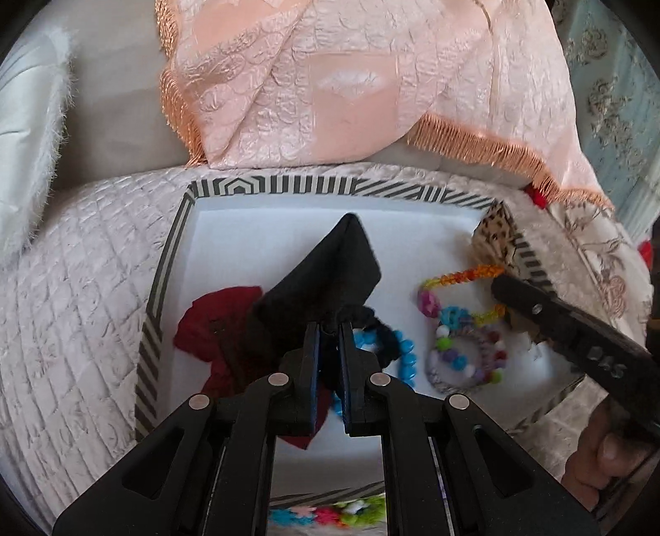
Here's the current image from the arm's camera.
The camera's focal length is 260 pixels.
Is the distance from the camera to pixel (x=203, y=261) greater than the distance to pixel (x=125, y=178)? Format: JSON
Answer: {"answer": false}
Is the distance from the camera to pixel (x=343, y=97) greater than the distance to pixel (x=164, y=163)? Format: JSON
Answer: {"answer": false}
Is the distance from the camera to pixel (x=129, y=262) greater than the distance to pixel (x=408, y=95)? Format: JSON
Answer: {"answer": false}
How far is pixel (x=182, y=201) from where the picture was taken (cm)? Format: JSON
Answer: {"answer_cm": 17.3}
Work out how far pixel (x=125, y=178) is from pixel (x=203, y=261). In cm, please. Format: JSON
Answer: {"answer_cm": 25.3}
